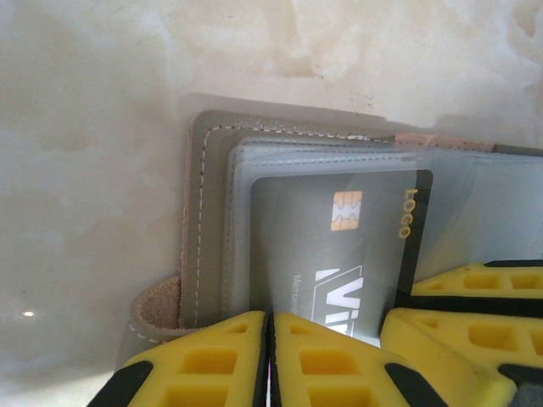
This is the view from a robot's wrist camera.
Counting only the direction the gripper points, the dark grey credit card at <336, 237> is ahead of the jaw tips by 1.0 centimetres.
Measured sideways from the fingers, the position of the dark grey credit card at <336, 237> is 1.8 centimetres right.
